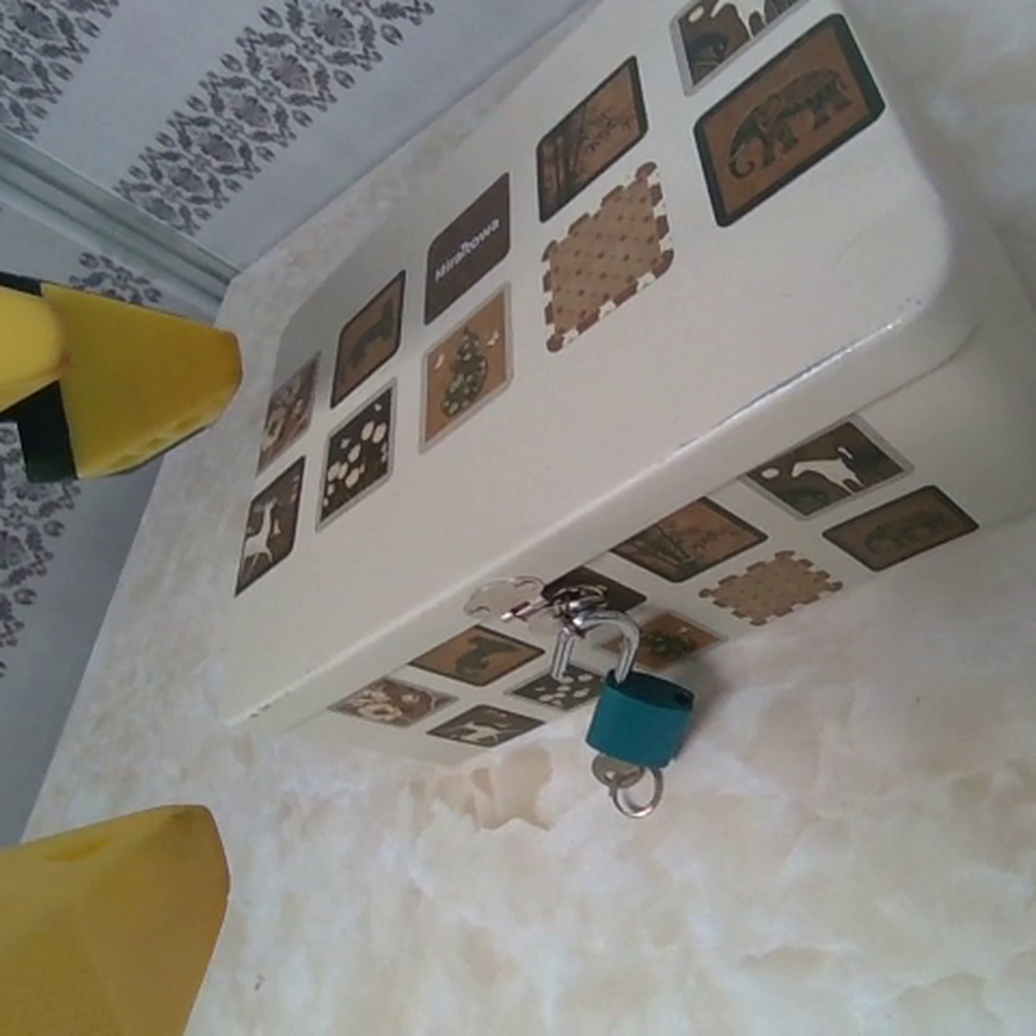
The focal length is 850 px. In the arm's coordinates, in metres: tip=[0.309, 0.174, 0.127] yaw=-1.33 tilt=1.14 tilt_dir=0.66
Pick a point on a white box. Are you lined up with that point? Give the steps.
White box: pixel (698, 344)
Going straight down, the gripper lands at: (1028, 924)
Error right in the image ≈ -0.010 m
Error up in the image ≈ 0.100 m
Image right, in the arm's axes = (cos(yaw), sin(yaw)) = (cos(-1.33), sin(-1.33)) = (0.238, -0.971)
Image up, in the arm's axes = (-sin(yaw), cos(yaw)) = (0.971, 0.238)
Move = error right × image right + error up × image up = -0.010 × (0.238, -0.971) + 0.100 × (0.971, 0.238) = (0.095, 0.034) m
Target = tip + move = (0.309, 0.174) + (0.095, 0.034) = (0.404, 0.208) m
Length of the move = √(0.095² + 0.034²) = 0.101 m
Lined up (within 0.02 m)? 0.101 ≥ 0.02, so no
